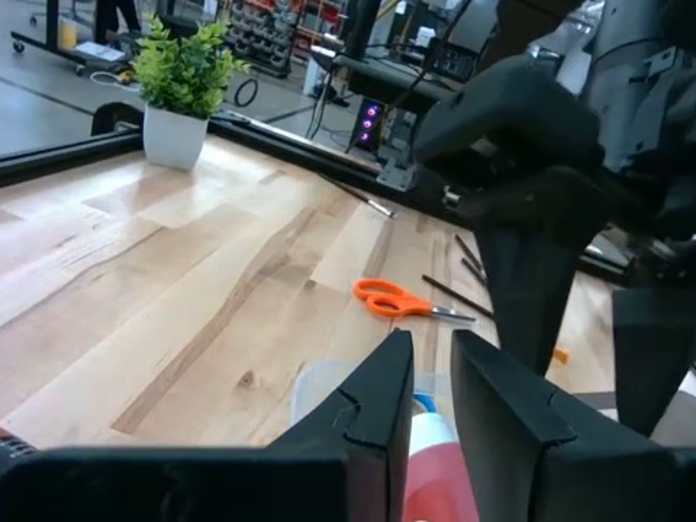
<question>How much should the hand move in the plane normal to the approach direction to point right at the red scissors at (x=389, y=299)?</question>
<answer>Move 0.5 in to the left and 5.1 in down.</answer>
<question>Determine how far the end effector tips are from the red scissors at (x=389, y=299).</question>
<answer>13.5 in in a straight line.</answer>
